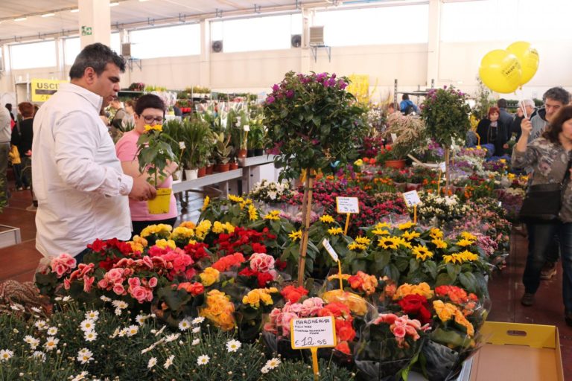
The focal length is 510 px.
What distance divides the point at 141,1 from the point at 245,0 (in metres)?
3.01

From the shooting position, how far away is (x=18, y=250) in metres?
5.15

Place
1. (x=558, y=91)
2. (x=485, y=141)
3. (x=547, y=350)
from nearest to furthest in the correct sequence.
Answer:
(x=547, y=350), (x=558, y=91), (x=485, y=141)

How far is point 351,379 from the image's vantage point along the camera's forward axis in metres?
1.24

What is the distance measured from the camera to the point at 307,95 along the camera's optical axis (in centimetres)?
182

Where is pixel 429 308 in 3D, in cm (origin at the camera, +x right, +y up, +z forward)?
(47, -39, 167)

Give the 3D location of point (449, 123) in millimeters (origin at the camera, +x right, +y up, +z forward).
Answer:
(1235, 504, 3830)

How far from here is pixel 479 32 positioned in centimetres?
1415

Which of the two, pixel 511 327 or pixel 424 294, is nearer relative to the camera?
pixel 424 294

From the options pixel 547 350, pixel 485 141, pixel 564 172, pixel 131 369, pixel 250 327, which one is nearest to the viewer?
pixel 131 369

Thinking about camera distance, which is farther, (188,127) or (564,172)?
(188,127)

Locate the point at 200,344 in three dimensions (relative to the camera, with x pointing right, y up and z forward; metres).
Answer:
(-0.22, -0.40, 1.33)

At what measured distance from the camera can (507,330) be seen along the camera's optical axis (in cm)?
222

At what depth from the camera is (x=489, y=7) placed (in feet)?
45.3

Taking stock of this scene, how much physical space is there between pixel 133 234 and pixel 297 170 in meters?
1.54

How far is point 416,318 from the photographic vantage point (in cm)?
160

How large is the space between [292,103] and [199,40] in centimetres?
1730

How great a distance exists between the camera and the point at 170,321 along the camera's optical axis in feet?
5.06

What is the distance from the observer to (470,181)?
4.54 metres

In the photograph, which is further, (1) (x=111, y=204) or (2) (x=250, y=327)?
(1) (x=111, y=204)

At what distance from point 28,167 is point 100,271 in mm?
7179

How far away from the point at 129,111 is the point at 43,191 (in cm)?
403

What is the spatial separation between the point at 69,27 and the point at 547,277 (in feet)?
62.1
